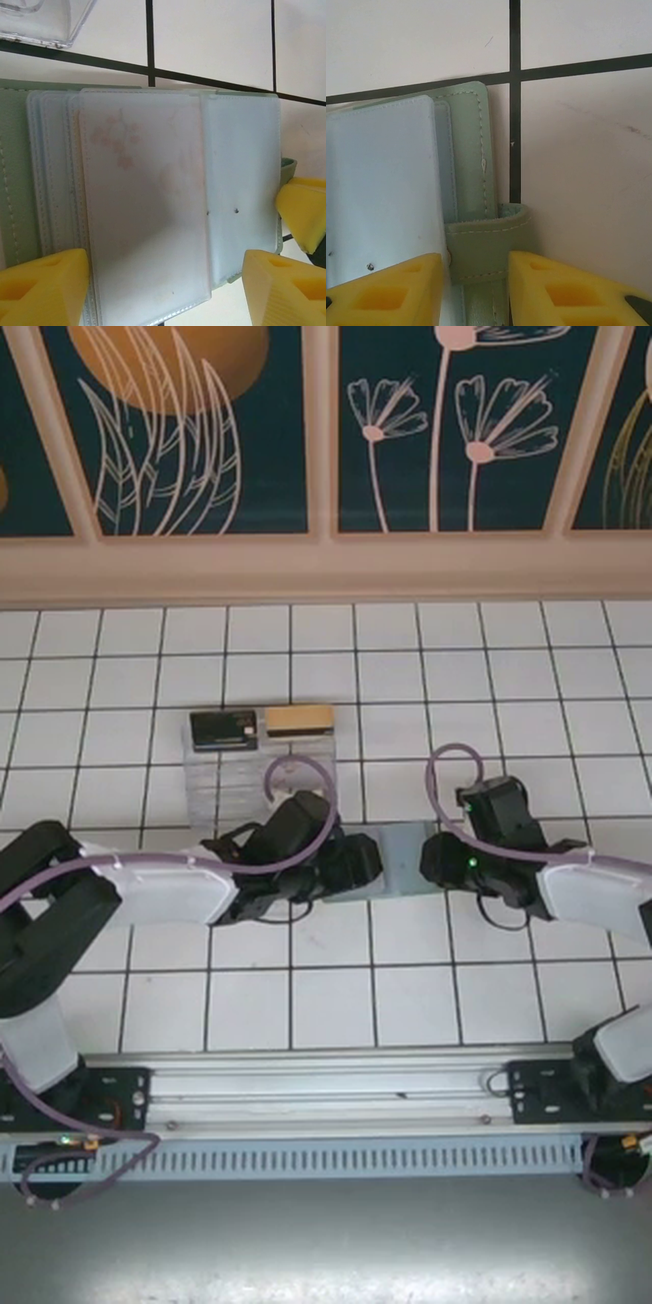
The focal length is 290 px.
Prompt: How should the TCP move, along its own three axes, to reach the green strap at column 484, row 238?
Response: 0.1 inches to the right, 0.4 inches up and 0.1 inches forward.

